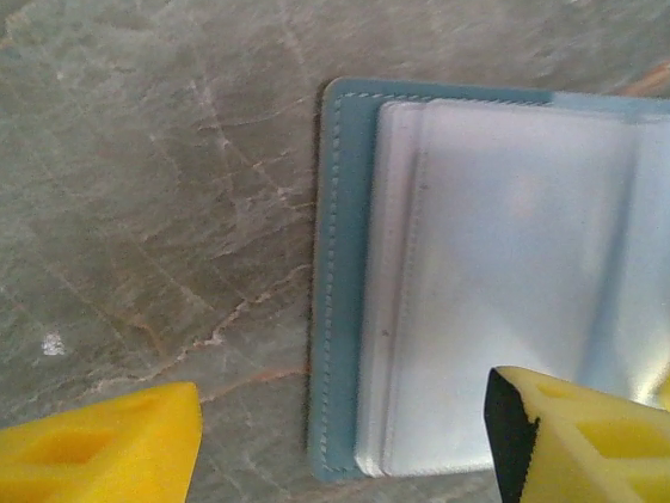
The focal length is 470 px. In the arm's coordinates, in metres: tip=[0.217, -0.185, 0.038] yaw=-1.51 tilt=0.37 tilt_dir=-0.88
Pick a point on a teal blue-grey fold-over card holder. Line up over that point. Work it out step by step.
Teal blue-grey fold-over card holder: at (339, 288)
Spot straight below the gripper: (309, 328)
Gap right in the image: about 0.009 m
Gap up in the image: about 0.009 m
Image right, in the arm's axes = (cos(yaw), sin(yaw)) = (cos(-1.51), sin(-1.51)) = (0.061, -0.998)
Image up, in the arm's axes = (-sin(yaw), cos(yaw)) = (0.998, 0.061)
Move = gap right * image right + gap up * image up = 0.009 * (0.061, -0.998) + 0.009 * (0.998, 0.061) = (0.010, -0.008) m
Target = tip + move = (0.217, -0.185) + (0.010, -0.008) = (0.227, -0.193) m
Distance to move = sqrt(0.010^2 + (-0.008)^2) = 0.013 m
Lined up before the move (within 0.02 m)? 0.013 < 0.02, so yes
